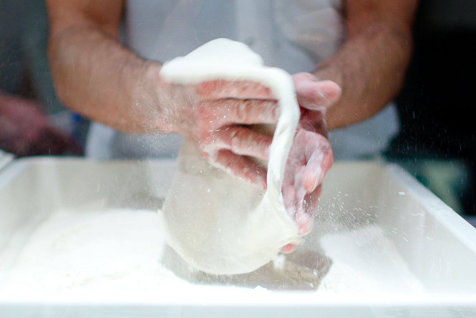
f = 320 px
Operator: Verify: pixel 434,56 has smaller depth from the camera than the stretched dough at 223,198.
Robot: no
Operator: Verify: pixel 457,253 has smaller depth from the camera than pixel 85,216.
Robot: yes
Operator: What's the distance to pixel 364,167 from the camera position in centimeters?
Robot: 48.1
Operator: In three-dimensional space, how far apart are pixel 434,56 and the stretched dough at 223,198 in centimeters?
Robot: 36.9
